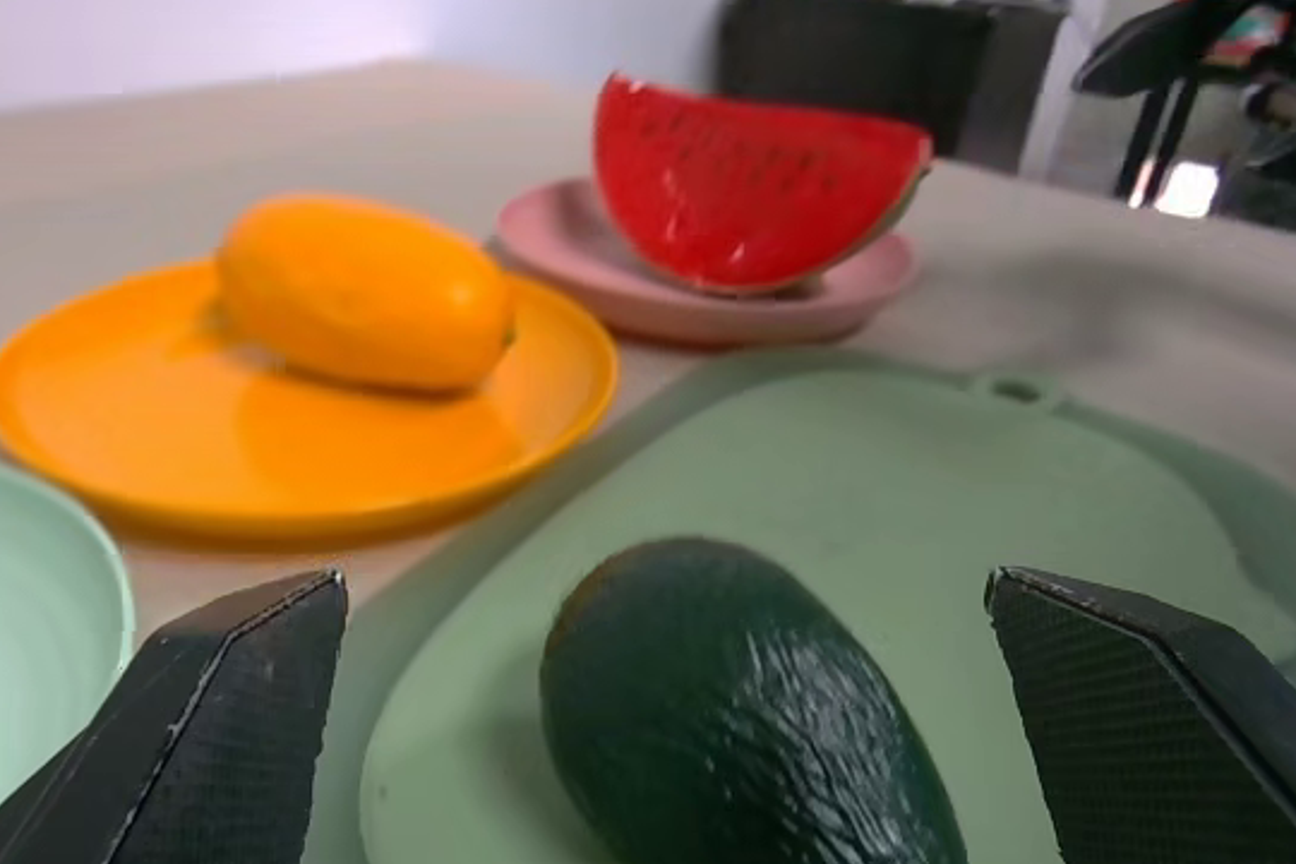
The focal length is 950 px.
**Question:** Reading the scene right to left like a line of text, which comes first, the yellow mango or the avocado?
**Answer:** the avocado

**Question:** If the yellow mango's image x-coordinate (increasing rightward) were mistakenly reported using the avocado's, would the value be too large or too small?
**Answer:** too large

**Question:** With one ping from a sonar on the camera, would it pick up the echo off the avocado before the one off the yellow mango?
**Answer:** yes

